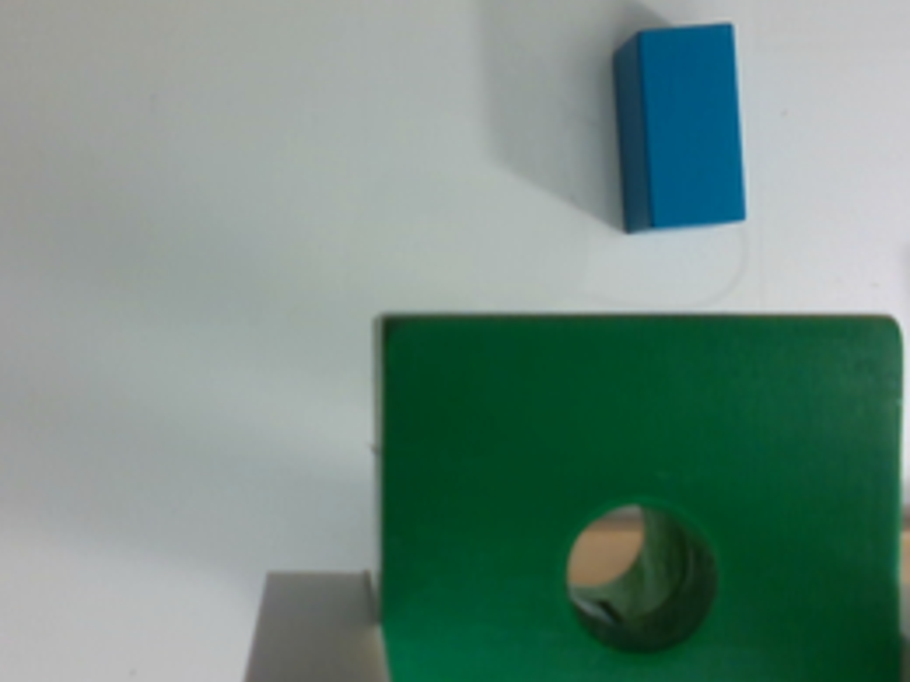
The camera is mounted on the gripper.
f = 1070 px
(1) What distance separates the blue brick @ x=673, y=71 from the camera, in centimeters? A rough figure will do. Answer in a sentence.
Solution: Seen from the camera, the blue brick @ x=673, y=71 lies at a depth of 33 centimeters.
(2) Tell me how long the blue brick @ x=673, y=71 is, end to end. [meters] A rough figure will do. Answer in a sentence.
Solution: Physically, the blue brick @ x=673, y=71 is about 0.06 meters in length.
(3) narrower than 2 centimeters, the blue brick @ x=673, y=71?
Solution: no
